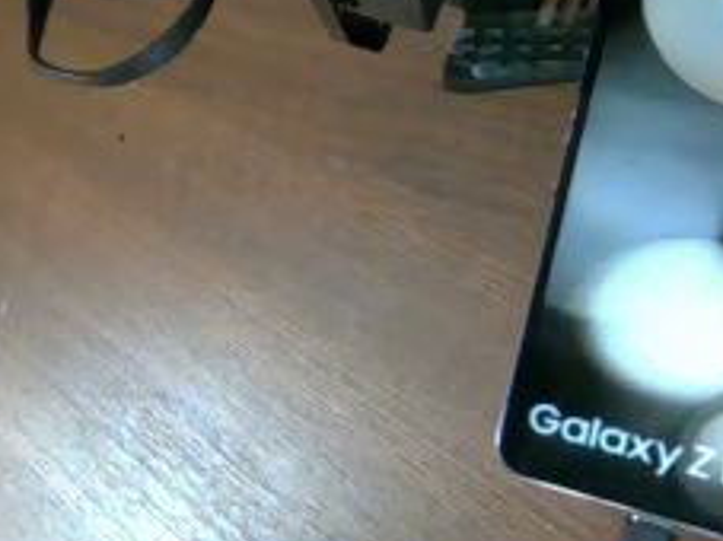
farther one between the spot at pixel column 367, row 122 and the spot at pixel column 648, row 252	spot at pixel column 367, row 122
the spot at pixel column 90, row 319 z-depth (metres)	0.405
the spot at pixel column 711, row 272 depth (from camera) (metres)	0.227
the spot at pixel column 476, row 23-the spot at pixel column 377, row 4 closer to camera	spot at pixel column 377, row 4
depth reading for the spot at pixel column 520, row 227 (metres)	0.292
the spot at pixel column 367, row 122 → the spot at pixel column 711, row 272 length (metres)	0.130
